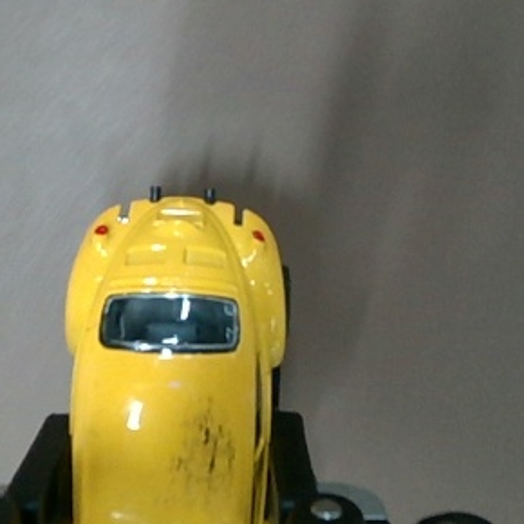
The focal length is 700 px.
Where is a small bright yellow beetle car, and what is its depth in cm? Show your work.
Position in the image: (176, 304)
Edges: (73, 399), (272, 402)
Apparent size = √((272 − 73)² + (402 − 399)²) = 199 px
Real size ≈ 3.9 cm
Distance = focal length × real size / apparent size = 700 × 3.9 / 199 = 13.7 cm
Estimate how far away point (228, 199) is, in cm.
18.2
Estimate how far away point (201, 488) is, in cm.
12.9
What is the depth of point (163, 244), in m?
0.138
